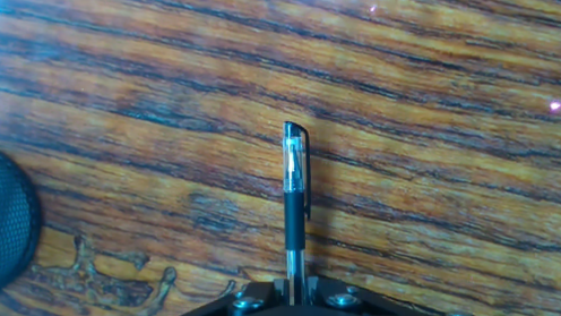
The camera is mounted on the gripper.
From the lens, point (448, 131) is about 27.3 centimeters away.
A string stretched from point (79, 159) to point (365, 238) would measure 16.0 centimeters.
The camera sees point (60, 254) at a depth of 28.2 centimeters.
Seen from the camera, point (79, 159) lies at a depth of 28.1 centimeters.
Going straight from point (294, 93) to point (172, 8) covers 8.0 centimeters.
